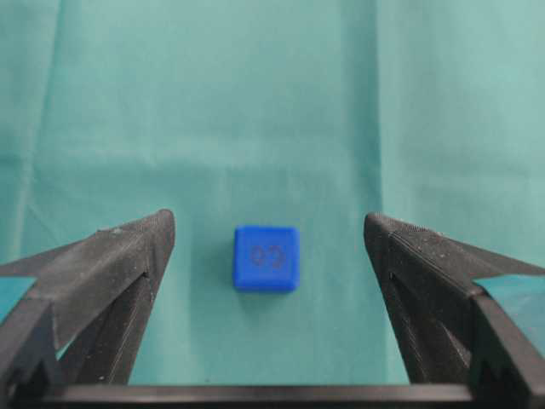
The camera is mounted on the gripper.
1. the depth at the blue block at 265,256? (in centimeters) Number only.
32.0
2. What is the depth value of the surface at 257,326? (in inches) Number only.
13.8
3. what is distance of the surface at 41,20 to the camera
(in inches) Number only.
15.7
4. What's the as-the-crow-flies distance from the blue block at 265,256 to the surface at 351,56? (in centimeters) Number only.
17.3
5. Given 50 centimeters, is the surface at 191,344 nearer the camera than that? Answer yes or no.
yes
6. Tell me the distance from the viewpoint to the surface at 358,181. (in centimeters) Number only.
37.6
